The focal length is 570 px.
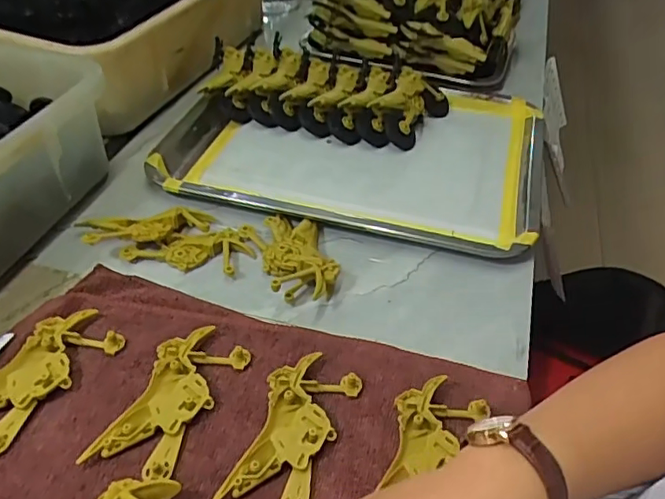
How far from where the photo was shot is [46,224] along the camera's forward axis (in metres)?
0.466

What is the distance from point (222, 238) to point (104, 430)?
6.74 inches

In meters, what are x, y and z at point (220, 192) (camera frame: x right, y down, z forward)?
(-0.094, -0.048, 0.490)

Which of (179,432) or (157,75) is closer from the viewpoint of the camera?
(179,432)

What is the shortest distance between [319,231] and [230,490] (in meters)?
0.225

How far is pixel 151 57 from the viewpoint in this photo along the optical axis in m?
0.552

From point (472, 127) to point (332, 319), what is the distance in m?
0.304

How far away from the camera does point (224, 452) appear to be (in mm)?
334

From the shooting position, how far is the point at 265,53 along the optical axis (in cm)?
59.9

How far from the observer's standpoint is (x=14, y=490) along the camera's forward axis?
316mm

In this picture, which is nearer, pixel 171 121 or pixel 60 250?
pixel 60 250

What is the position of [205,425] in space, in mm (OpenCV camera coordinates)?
(-76, 106, 347)

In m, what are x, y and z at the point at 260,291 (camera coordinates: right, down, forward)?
(-0.053, 0.032, 0.430)

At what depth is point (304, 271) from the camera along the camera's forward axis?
41.6cm

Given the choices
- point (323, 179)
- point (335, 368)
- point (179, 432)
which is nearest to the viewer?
point (179, 432)

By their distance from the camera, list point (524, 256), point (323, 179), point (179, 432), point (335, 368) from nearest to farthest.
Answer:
point (179, 432) < point (335, 368) < point (524, 256) < point (323, 179)

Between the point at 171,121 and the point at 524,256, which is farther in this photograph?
the point at 171,121

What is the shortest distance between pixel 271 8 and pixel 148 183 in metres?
0.366

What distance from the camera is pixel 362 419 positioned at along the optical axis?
0.351m

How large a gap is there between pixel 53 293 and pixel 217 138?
229mm

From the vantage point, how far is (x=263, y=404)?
1.171 ft

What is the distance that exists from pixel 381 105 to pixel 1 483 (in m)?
0.420

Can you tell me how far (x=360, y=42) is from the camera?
644mm
